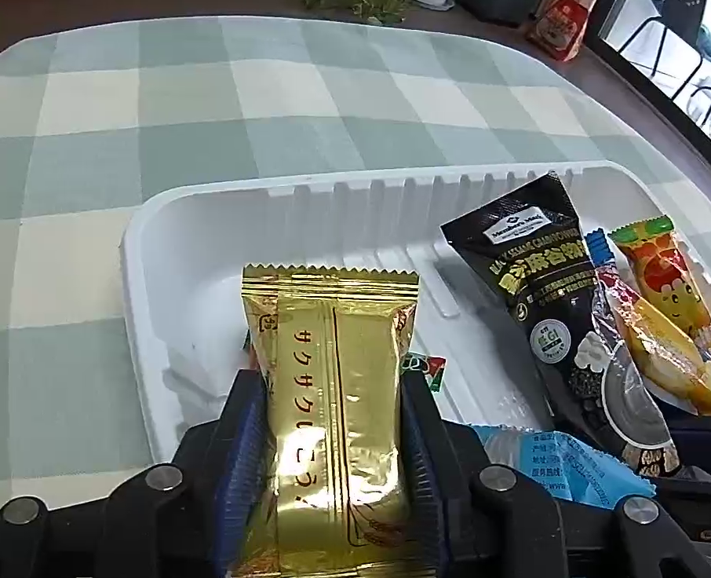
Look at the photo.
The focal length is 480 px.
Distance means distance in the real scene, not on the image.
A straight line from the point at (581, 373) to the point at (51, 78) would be 28 cm long.
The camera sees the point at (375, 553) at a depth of 9 cm.
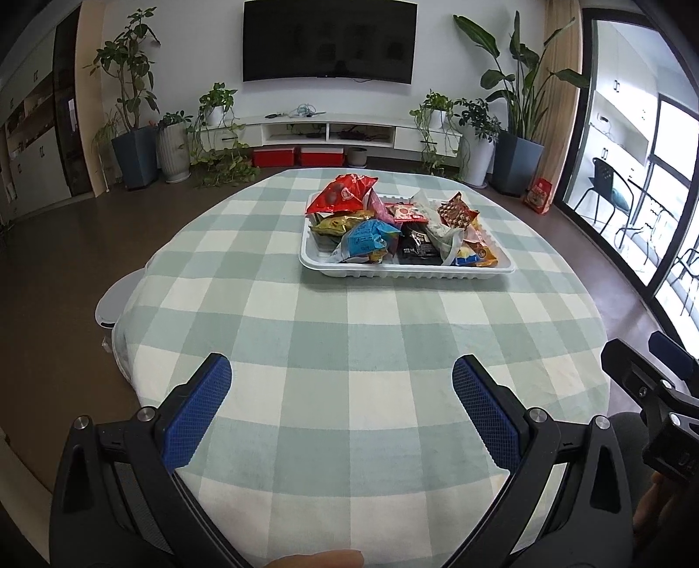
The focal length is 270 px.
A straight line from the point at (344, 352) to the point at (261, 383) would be 8 cm long.
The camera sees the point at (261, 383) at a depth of 20 cm.
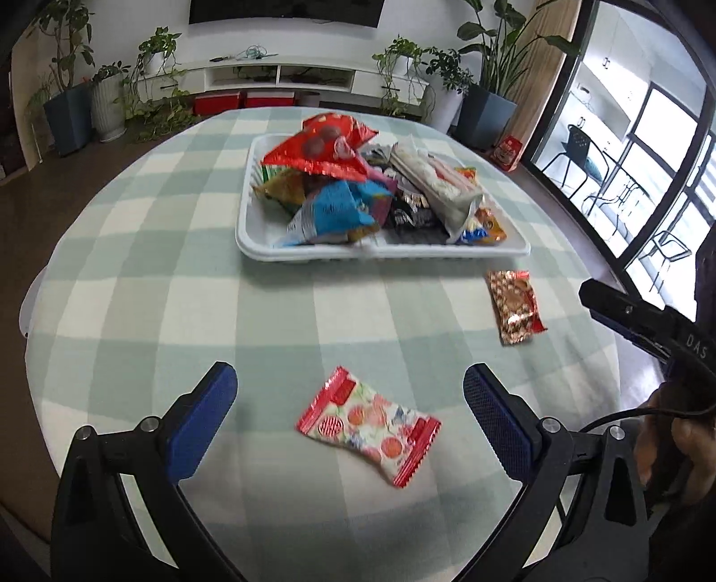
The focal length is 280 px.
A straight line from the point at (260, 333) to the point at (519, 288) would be 22 cm long.
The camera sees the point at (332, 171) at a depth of 19 cm.
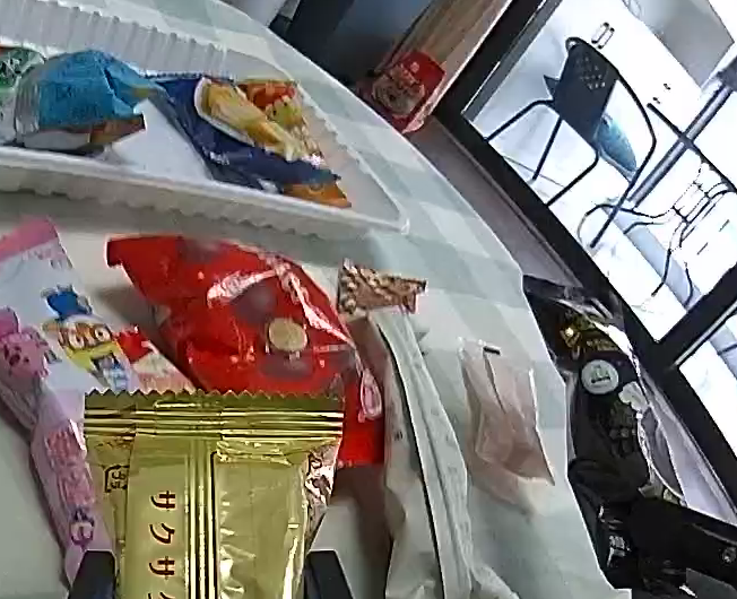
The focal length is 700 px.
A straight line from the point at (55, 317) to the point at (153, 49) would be 29 cm long.
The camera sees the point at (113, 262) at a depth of 24 cm.
